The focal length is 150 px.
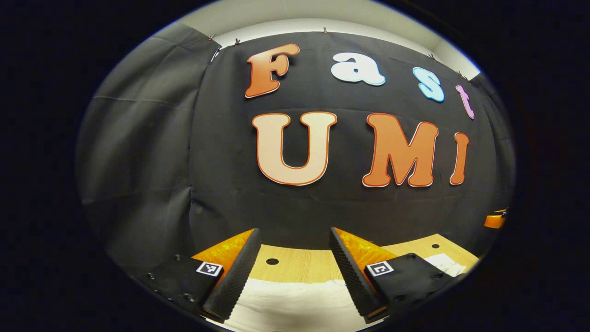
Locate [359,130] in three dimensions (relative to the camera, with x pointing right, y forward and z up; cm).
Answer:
(24.2, 49.9, 16.2)

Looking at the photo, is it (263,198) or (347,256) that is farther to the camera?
(263,198)

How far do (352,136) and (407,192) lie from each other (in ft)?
1.129

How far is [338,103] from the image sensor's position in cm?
51.3

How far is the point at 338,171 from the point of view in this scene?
1.792ft

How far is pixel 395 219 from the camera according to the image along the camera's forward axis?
489 mm

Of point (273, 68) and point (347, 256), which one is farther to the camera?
point (273, 68)

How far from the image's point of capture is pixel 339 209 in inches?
22.26

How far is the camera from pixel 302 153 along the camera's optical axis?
1.914 feet

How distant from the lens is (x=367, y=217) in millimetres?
534

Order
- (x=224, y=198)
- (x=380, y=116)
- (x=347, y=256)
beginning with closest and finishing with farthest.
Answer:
1. (x=347, y=256)
2. (x=380, y=116)
3. (x=224, y=198)

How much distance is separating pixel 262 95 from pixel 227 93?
0.664 feet

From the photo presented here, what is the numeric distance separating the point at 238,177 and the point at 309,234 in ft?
1.448

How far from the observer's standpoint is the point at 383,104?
44.8 centimetres

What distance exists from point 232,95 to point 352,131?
62.2 cm

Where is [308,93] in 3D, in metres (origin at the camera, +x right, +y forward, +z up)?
(0.059, 0.549, 0.363)

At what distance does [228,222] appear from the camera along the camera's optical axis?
2.083ft
